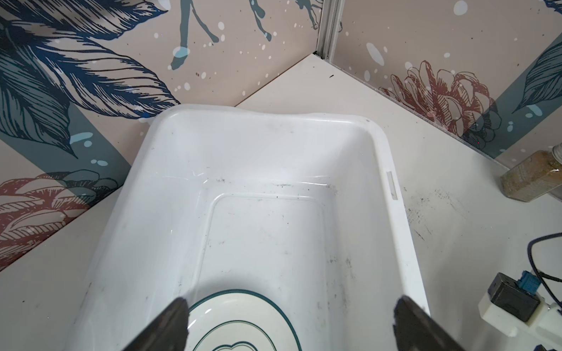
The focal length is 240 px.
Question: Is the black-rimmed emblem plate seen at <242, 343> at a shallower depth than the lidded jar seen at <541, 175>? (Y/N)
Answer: Y

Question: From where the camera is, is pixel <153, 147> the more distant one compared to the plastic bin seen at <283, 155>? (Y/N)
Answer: N

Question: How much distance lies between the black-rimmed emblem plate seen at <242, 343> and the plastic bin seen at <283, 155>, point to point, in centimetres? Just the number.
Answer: 25.0

